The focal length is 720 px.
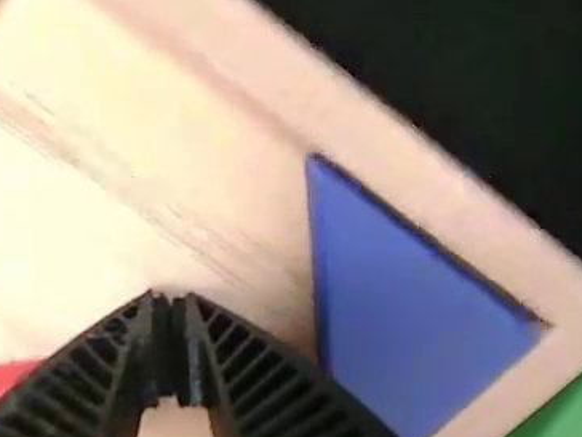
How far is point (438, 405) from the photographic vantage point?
0.420 feet

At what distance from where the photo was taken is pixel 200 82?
10.7 cm

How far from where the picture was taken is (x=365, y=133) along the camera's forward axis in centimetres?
10.7

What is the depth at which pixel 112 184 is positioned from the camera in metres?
0.113

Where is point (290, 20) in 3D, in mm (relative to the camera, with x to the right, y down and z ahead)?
(0, -29, 107)

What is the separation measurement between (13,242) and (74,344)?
0.022 m

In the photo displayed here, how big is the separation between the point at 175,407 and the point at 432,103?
69 mm

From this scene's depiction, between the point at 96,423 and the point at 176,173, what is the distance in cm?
3.9

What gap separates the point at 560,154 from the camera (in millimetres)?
118

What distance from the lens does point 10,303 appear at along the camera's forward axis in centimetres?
12.2

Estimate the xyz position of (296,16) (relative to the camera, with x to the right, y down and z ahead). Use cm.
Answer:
(0.1, -2.9, 10.7)

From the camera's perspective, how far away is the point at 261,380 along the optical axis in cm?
10.4

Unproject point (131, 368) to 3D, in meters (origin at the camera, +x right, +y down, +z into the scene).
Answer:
(-0.024, 0.023, 0.109)

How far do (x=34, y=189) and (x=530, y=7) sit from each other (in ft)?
0.261

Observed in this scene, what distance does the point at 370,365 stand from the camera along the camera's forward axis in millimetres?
124

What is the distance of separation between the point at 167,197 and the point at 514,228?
5.4cm

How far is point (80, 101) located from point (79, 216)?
19 mm

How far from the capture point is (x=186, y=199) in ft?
0.376
